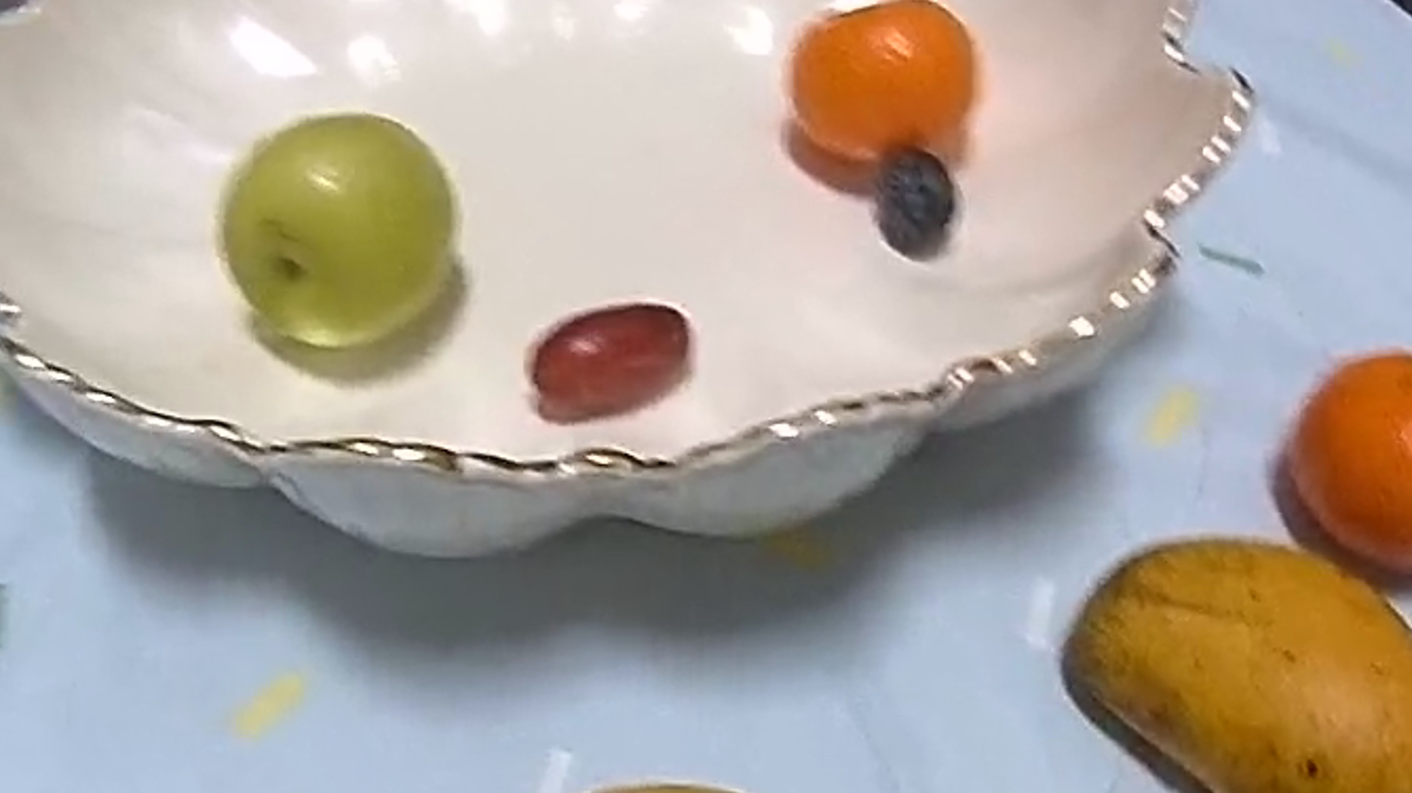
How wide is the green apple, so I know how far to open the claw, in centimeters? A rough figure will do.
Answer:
5 cm.
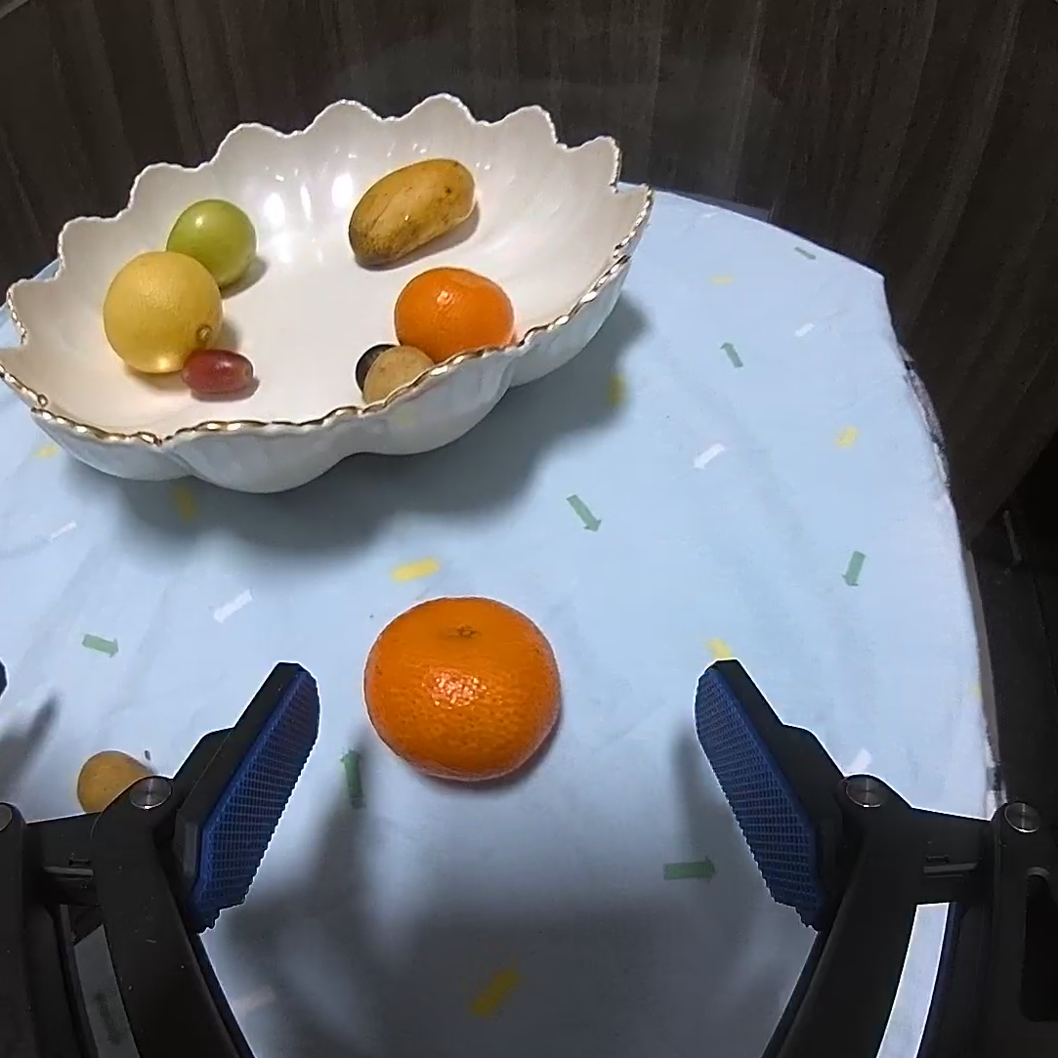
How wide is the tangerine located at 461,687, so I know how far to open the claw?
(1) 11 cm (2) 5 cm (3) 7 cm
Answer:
2
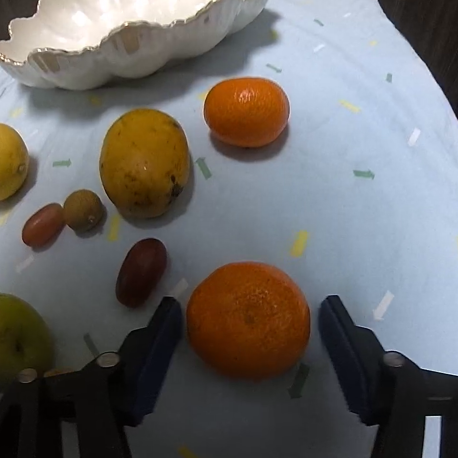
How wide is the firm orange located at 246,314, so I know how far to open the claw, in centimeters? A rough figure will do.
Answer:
4 cm.
